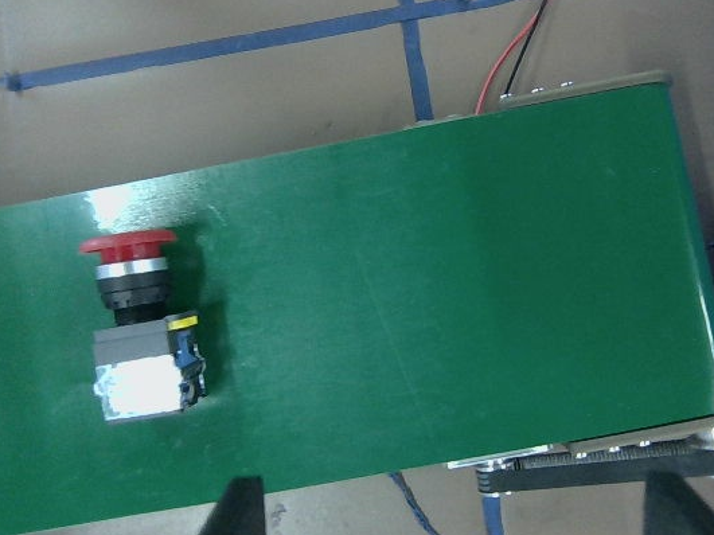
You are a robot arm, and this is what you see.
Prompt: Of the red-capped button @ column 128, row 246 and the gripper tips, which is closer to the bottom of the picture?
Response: The gripper tips.

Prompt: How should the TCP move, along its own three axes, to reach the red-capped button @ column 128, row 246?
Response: Left 13.3 cm, then up 5.2 cm, then forward 11.9 cm.

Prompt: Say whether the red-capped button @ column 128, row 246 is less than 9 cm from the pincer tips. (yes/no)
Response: No.

